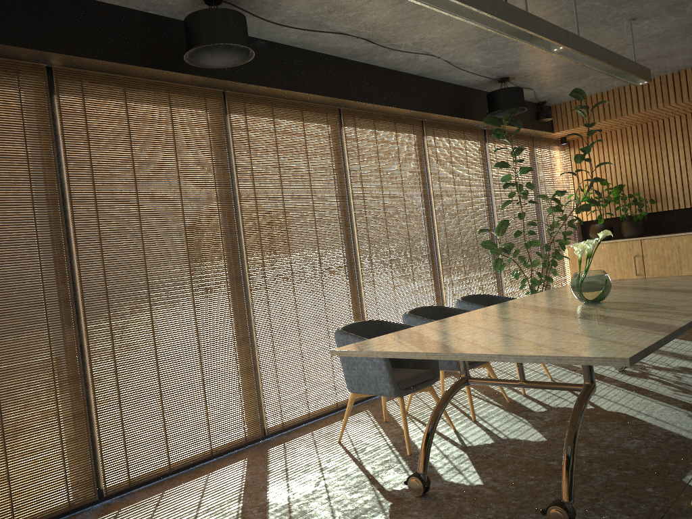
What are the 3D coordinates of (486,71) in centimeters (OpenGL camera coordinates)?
(167, 223, -712)

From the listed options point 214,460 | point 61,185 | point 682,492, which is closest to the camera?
point 682,492

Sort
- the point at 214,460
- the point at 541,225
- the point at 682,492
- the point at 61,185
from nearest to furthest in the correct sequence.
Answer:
the point at 682,492 → the point at 61,185 → the point at 214,460 → the point at 541,225

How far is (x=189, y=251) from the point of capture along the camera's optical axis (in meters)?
4.84

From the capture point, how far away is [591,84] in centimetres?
838

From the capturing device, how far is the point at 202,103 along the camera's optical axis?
16.6 feet

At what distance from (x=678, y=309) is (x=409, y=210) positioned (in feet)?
11.9

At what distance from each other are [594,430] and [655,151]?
6619 millimetres

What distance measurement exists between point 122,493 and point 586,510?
10.2 feet

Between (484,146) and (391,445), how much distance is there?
5025 millimetres

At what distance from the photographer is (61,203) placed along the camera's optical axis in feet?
13.6

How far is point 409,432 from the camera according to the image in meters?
4.95

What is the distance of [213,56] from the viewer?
4.28 metres

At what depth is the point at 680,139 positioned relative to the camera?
9.26 meters

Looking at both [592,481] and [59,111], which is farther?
[59,111]

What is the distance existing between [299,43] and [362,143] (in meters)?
1.38

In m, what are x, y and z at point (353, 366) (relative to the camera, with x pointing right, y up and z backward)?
(0.06, -0.85, -4.73)

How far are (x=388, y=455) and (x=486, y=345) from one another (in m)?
1.61

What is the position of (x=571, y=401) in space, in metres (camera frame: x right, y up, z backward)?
(2.00, -1.25, -5.31)

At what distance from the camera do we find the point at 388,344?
371 cm

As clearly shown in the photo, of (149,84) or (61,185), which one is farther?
(149,84)

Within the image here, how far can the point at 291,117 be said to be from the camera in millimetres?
5770

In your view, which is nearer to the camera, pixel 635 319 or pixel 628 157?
pixel 635 319
